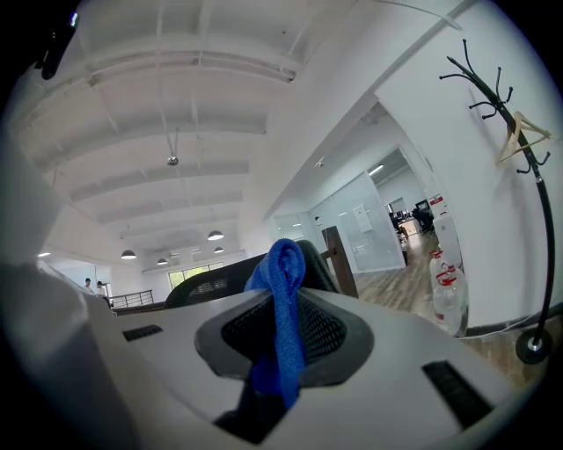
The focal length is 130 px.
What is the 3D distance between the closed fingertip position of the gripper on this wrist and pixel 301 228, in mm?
4392

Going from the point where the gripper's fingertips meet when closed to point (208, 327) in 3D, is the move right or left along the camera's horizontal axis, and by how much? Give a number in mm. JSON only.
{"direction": "left", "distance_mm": 29}

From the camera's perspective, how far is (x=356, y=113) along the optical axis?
0.981 meters

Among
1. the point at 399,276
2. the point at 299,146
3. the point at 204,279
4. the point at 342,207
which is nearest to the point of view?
the point at 204,279

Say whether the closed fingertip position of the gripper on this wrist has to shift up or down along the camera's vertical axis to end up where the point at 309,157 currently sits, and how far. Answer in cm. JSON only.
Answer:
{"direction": "up", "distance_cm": 88.4}

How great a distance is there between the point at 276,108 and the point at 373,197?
2.722 metres

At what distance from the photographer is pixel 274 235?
12.709 feet

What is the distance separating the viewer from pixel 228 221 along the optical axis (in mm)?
5512

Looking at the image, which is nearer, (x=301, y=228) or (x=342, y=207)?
(x=342, y=207)

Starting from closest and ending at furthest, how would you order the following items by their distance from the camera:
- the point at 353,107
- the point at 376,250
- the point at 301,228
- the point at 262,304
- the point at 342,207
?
the point at 262,304 < the point at 353,107 < the point at 376,250 < the point at 342,207 < the point at 301,228

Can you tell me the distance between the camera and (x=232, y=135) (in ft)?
7.360

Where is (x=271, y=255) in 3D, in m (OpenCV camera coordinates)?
(-0.011, 0.026, 0.106)

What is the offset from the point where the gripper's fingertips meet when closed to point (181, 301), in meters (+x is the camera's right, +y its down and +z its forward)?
(-0.192, 0.096, 0.091)

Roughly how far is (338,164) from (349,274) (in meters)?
2.711

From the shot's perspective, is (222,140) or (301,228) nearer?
(222,140)

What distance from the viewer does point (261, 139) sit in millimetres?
2555

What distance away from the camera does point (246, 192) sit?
4.234 meters

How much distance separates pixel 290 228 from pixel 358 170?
2.592m

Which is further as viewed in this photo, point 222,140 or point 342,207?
point 342,207

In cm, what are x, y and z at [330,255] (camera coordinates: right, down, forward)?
(56.2, 39.4, 158.1)

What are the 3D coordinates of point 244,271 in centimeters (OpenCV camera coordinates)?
(-7.0, 8.2, 21.7)

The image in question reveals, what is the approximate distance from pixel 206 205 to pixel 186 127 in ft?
8.957

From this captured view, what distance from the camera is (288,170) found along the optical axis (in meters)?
2.013

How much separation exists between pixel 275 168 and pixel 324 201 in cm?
221.7

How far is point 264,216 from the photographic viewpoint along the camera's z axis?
130.89 inches

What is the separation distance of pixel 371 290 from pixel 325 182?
2.924 metres

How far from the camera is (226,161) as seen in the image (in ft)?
9.869
